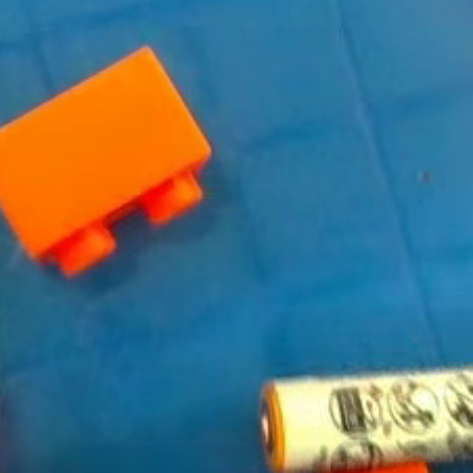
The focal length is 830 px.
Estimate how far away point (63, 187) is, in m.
0.127
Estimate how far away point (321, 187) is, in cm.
14.3
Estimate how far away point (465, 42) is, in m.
0.148
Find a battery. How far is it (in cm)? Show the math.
Pixel: (471, 413)
Edge pixels: (407, 373), (413, 459)
Apparent span = √((413 − 407)² + (459 − 373)²) = 86 px
Physical span ≈ 1.3 cm
Depth = focal length × physical span ÷ apparent span = 830 × 1.3 ÷ 86 = 12.5 cm
